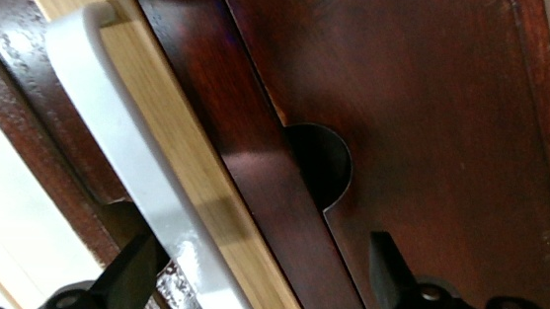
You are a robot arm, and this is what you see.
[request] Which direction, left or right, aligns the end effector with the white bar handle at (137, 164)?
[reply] left
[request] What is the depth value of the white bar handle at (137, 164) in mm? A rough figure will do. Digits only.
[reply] 116
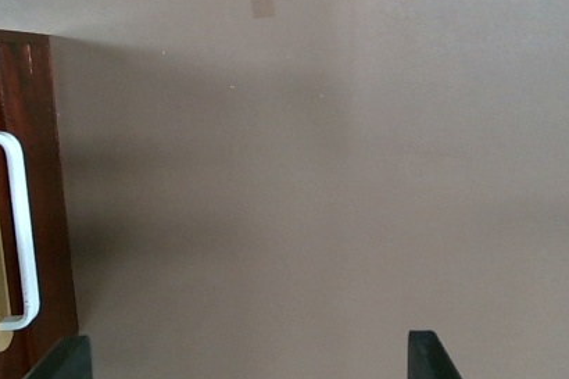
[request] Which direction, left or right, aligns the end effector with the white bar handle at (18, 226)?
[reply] left
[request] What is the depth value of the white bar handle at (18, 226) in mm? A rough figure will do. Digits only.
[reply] 441
